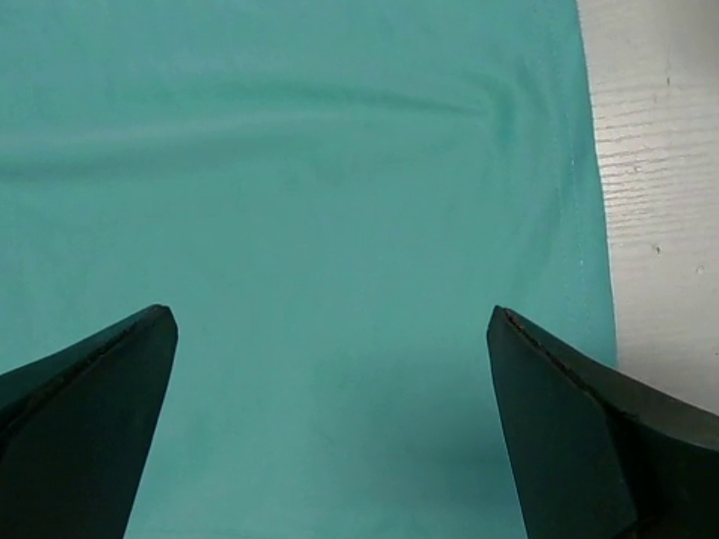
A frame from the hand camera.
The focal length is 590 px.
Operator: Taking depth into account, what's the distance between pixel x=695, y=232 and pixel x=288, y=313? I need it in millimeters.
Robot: Somewhere around 176 millimetres.
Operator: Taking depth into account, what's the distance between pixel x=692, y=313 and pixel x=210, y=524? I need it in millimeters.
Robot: Somewhere around 242 millimetres.
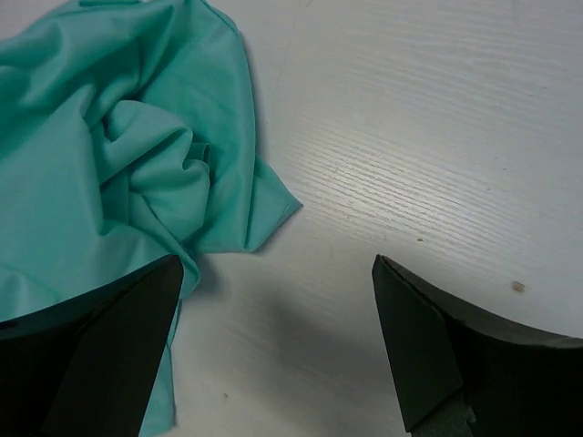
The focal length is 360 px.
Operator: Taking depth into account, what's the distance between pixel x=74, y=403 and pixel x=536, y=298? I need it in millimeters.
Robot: Somewhere around 208 millimetres.
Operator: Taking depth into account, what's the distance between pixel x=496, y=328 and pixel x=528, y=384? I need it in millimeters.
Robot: Somewhere around 23 millimetres.
